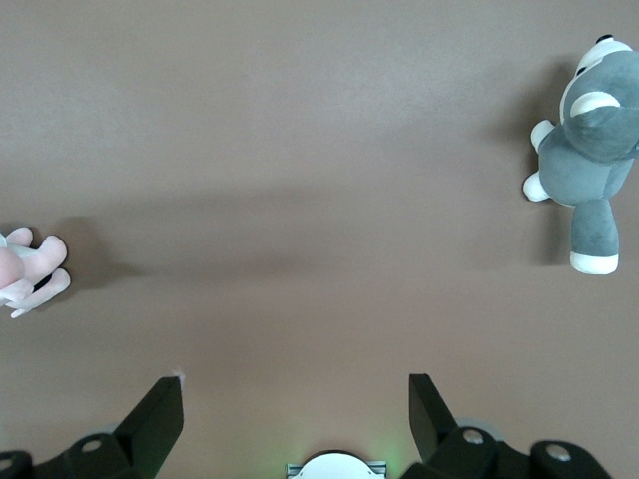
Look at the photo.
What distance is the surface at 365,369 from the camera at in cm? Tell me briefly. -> That's 65.0 centimetres.
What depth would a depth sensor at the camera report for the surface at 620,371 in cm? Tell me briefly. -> It's roughly 63.1 centimetres from the lens.
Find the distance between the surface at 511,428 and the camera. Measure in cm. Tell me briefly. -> Depth: 66.9 centimetres.
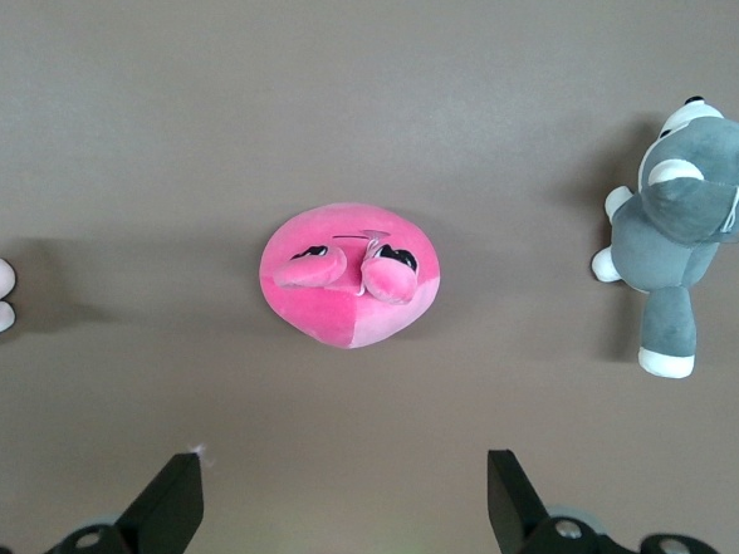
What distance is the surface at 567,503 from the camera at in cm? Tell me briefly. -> That's 64.2 centimetres.
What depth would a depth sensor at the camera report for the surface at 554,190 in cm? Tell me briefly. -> It's roughly 56.2 centimetres from the lens.
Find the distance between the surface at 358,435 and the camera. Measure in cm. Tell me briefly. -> Depth: 63.4 centimetres.
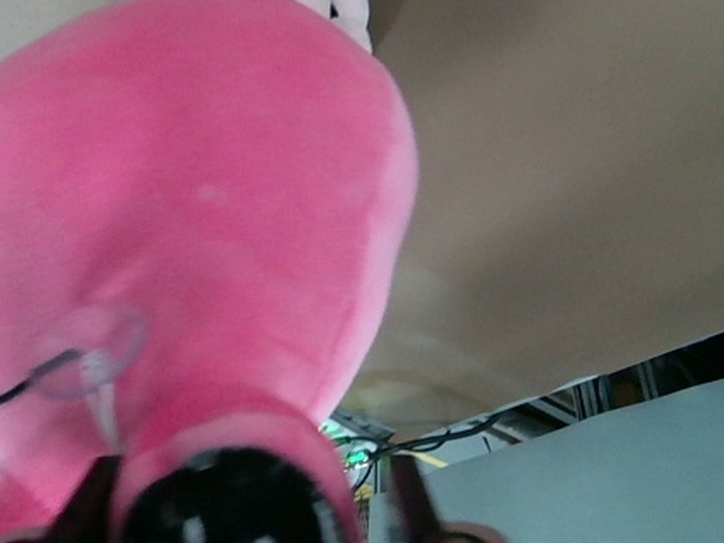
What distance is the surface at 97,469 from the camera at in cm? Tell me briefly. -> That's 14.3 centimetres.
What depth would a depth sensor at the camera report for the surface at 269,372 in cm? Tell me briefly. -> It's roughly 15.6 centimetres from the lens.
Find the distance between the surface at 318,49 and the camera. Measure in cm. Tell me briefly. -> Depth: 18.6 centimetres.
